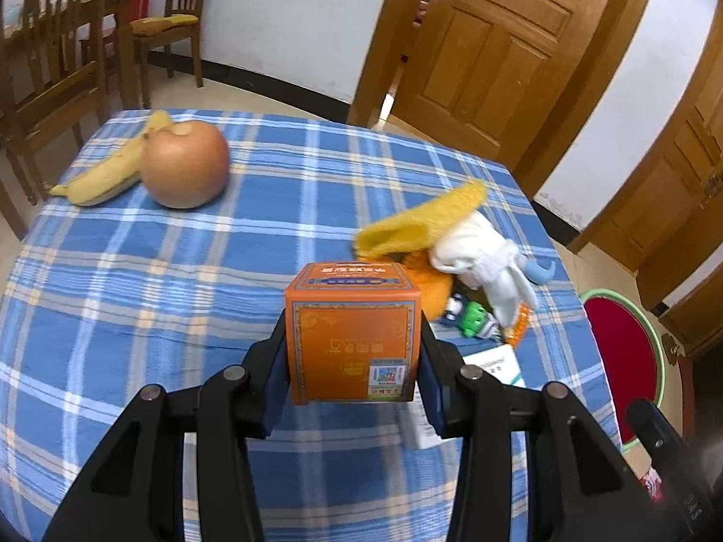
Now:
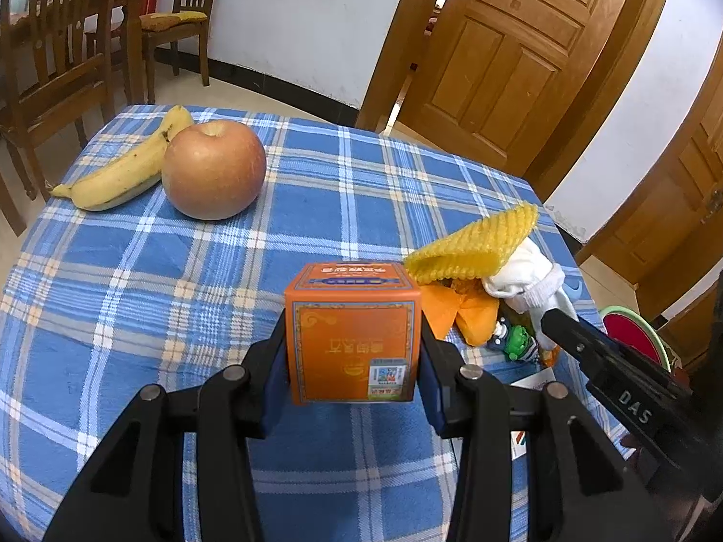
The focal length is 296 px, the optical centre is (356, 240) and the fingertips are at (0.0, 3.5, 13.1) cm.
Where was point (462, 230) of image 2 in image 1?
[413, 208]
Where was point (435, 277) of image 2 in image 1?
[380, 252]
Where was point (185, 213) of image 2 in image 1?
[162, 203]
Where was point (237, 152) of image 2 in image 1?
[202, 148]
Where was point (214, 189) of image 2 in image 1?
[182, 180]
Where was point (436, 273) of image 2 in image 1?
[380, 248]
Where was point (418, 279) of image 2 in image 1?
[367, 255]
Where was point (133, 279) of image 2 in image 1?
[117, 261]
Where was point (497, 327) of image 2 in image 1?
[449, 303]
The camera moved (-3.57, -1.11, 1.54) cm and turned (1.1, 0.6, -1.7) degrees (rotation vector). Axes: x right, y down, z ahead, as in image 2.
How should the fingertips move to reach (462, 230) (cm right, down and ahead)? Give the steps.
Same point in image 1: (413, 208)
Lens distortion: too large to triangulate
Depth ≈ 18.1 cm
Right of the camera ≈ 6.8 cm
Down from the camera ≈ -0.7 cm
From the fingertips = (right, down, depth) - fingertips = (6.8, -0.7, 18.1) - (0.0, 3.5, 13.1) = (6.8, -4.2, 5.0) cm
Is that point where the fingertips would close? no
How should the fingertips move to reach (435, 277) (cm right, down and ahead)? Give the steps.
Same point in image 1: (380, 252)
Lens distortion: small
With the camera's turn undone = (380, 252) rotated by (-1.1, -0.6, 1.7) degrees = (376, 258)
Parallax in x = 376 - 435 = -59 px
Pixels from centre = 376 - 356 = 20 px
Depth = (focal length · move right - pixels from centre · move ahead) / parallax = (296 · (-3.57) - 20 · 1.54) / (-59) = (-1056.72 - 30.8) / (-59) = -1087.52 / (-59) = 18.4 cm
Right of the camera = (x - centre x) · depth / focal length = (435 - 356) · 18.4 / 296 = 4.9 cm
Down from the camera = (y - centre y) · depth / focal length = (277 - 240) · 18.4 / 296 = 2.3 cm
From the fingertips = (right, down, depth) - fingertips = (4.9, 2.3, 18.4) - (0.0, 3.5, 13.1) = (4.9, -1.2, 5.3) cm
Is that point where the fingertips would close? no
